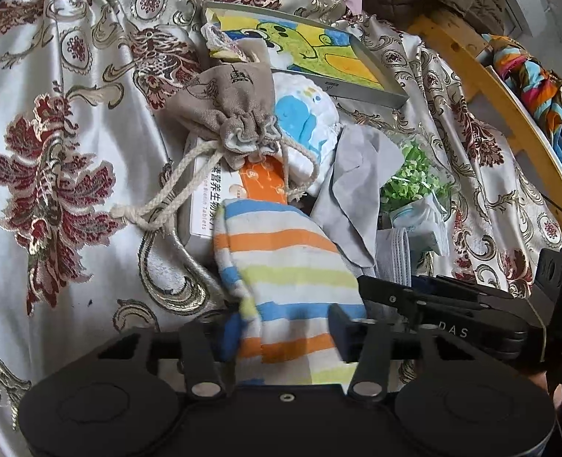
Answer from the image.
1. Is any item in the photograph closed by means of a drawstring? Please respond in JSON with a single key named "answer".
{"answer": "yes"}
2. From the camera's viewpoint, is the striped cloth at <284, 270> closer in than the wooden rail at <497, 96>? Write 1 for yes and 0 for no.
1
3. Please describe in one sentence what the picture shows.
A black gripper is positioned before an assortment of household items, including cloths, a small bag and a colourful cartoon picture, gathered on ornate fabric.
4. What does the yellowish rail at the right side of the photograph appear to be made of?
It appears to be made of wood.
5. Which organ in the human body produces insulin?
The pancreas
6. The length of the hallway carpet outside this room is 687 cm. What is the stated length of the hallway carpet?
The hallway carpet is 687 cm long.
